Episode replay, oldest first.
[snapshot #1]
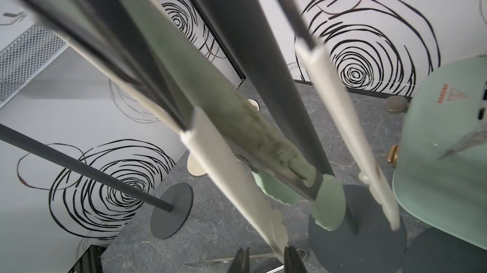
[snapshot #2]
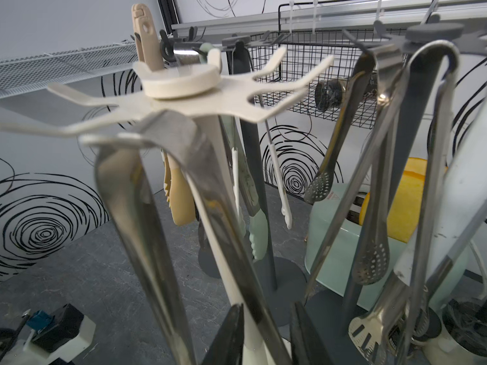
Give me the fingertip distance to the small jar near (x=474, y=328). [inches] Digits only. 12.9
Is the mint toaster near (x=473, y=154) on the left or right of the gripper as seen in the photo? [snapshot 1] right
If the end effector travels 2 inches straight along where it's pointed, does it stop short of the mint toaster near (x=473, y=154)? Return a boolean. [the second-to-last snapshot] true
